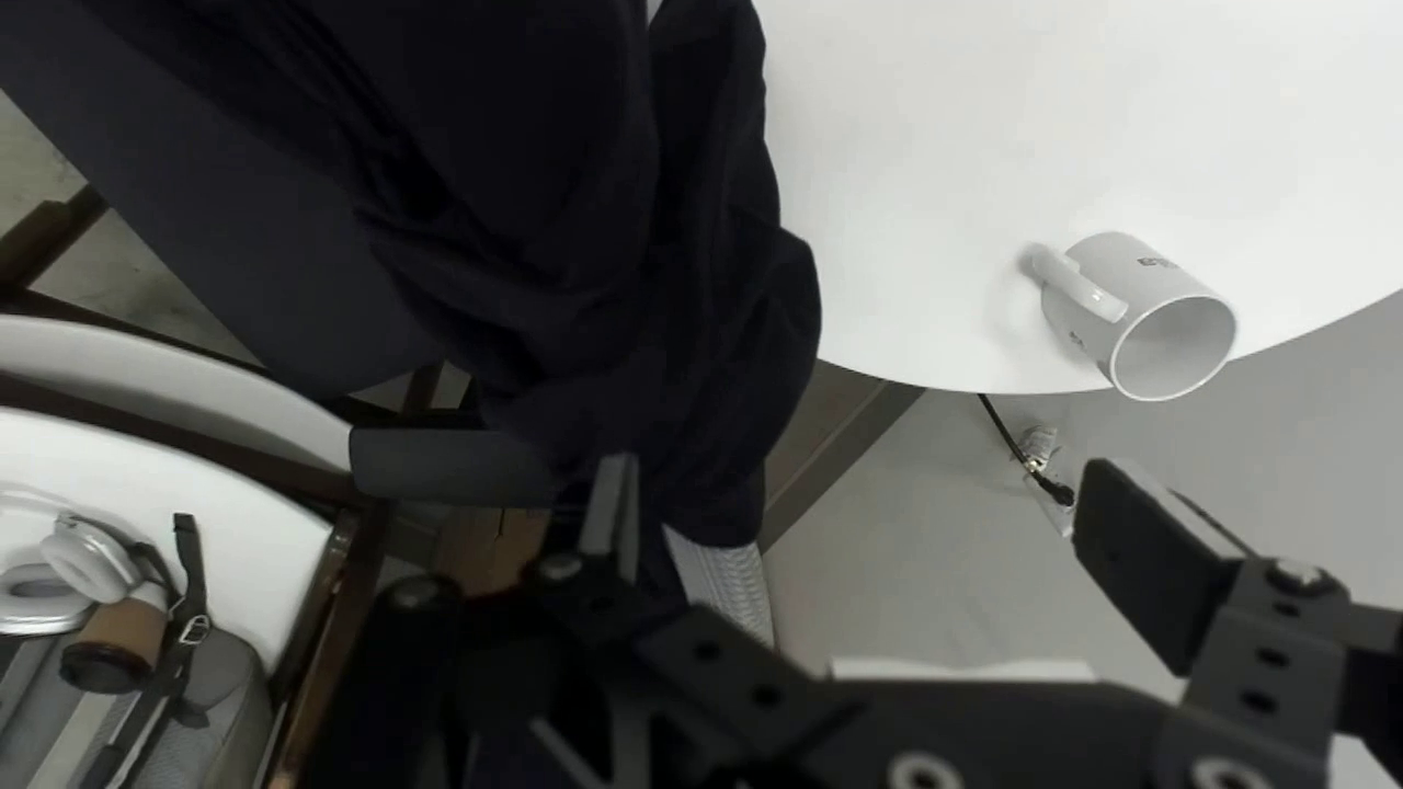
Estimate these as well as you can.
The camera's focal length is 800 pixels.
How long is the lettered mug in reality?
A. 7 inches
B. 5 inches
B.
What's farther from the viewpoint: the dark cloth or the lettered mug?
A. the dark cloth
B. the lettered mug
B.
